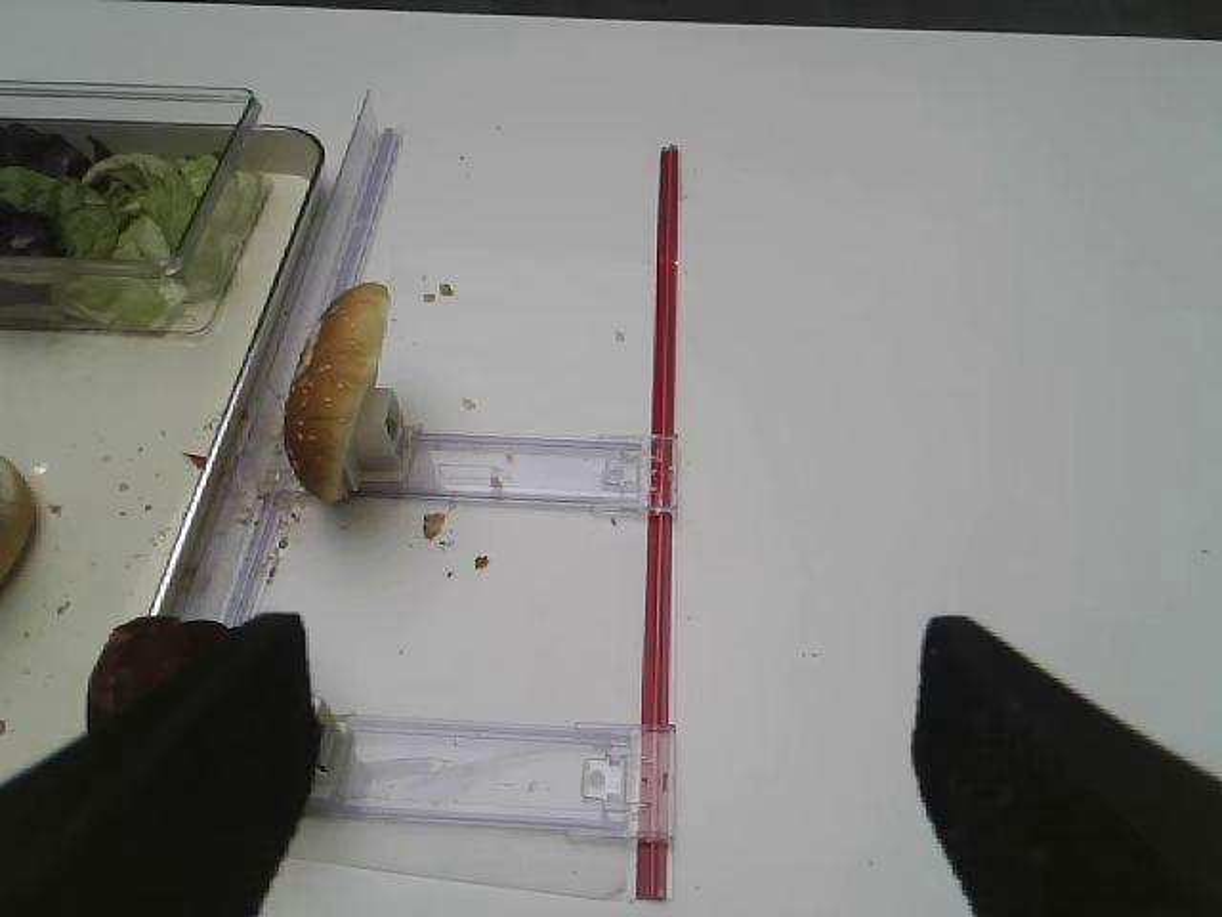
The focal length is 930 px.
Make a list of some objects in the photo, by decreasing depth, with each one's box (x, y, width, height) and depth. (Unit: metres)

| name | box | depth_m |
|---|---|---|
| dark purple vegetable | [0, 122, 94, 56] | 0.483 |
| clear plastic container | [0, 82, 267, 250] | 0.468 |
| dark purple vegetable | [0, 203, 65, 53] | 0.446 |
| metal tray | [0, 128, 323, 650] | 0.414 |
| clear plastic holder | [357, 430, 321, 84] | 0.409 |
| bread bun | [0, 457, 36, 128] | 0.374 |
| bread bun | [284, 283, 106, 219] | 0.338 |
| clear plastic holder | [311, 707, 361, 134] | 0.331 |
| red strip | [636, 147, 44, 753] | 0.317 |

